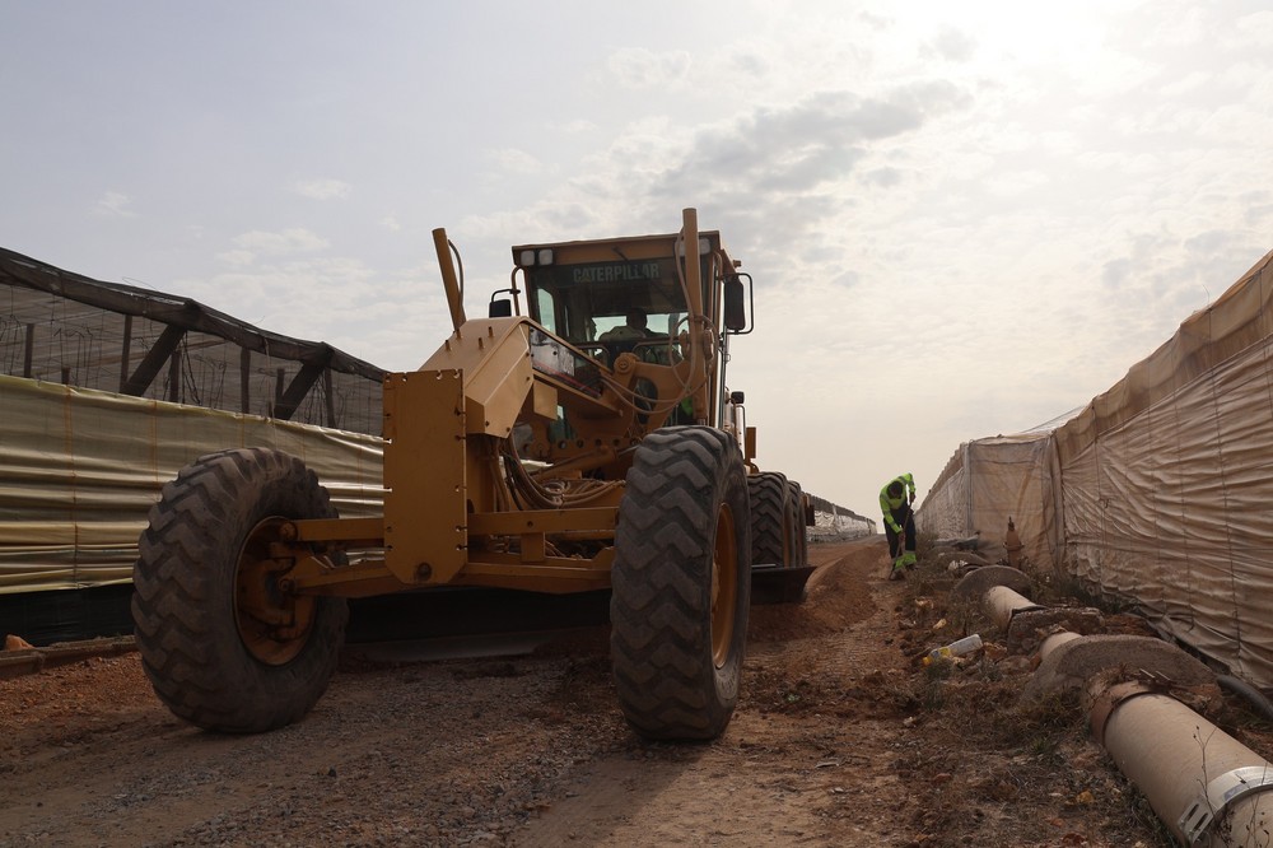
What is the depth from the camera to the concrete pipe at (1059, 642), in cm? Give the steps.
Opposite edges: (1040, 658), (1080, 634)
Actual span across the line of sight: about 24.6 cm
Span in the image = sqrt((1080 - 1040)^2 + (658 - 634)^2) = 47 px
Focal length: about 1050 px
Depth = focal length * actual span / span in the image = 1050 * 24.6 / 47 = 549.6 cm
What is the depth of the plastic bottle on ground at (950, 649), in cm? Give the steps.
Opposite edges: (922, 663), (982, 640)
Actual span across the line of sight: about 41.3 cm
Span in the image = sqrt((982 - 922)^2 + (663 - 640)^2) = 64 px
Depth = focal length * actual span / span in the image = 1050 * 41.3 / 64 = 677.6 cm
